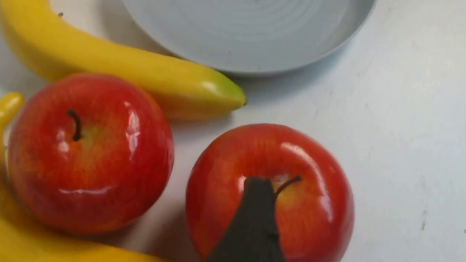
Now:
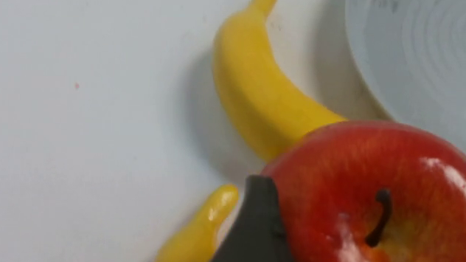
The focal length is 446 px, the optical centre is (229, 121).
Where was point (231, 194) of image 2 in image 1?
[18, 98]
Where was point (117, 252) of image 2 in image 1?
out of view
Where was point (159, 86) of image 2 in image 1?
out of view
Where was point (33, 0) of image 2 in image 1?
out of view
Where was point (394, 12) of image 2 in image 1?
out of view
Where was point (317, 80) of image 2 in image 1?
[102, 14]
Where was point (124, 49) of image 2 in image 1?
out of view
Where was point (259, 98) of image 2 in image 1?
[33, 22]
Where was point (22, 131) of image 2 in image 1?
out of view
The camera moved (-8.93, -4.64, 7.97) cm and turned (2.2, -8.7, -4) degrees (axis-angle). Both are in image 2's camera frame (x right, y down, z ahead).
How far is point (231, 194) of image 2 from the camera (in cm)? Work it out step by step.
Same point in image 1: (18, 98)
Lens distortion: small
Corrected for the turn = (18, 98) rotated by (-2.2, 8.7, 4) degrees = (97, 104)
Parallax in x = 97 - 231 = -134 px
Pixels from centre = 97 - 229 = -132 px
Depth = (focal length * move right - pixels from centre * move ahead) / parallax = (446 * (-8.93) - (-132) * 7.97) / (-134) = (-3982.78 - (-1052.04)) / (-134) = -2930.74 / (-134) = 21.9 cm
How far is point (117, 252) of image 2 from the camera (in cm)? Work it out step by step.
Same point in image 1: out of view, so can't triangulate
Depth by eye ≈ 23.2 cm
